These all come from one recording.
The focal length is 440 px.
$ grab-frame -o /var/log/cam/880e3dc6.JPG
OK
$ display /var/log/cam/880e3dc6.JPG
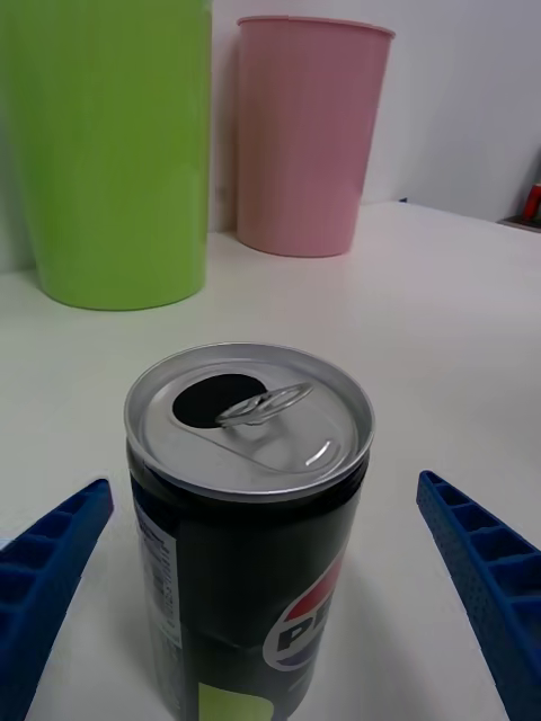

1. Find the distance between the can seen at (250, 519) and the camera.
7.7 cm
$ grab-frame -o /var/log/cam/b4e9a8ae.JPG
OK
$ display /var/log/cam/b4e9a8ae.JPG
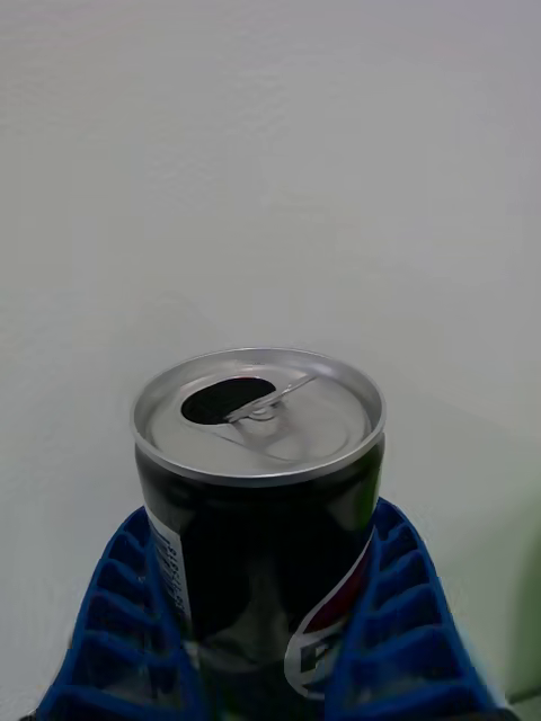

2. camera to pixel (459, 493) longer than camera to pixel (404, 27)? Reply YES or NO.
YES
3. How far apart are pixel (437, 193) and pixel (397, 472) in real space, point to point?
14.0 cm
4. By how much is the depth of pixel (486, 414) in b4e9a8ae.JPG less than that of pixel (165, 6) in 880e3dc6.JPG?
3.5 cm
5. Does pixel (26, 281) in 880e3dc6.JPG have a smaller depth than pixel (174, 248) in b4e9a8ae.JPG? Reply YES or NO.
NO
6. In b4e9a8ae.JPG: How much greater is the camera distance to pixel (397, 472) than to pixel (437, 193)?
5.6 cm
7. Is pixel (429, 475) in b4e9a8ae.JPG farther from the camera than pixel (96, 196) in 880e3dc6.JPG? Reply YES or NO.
NO
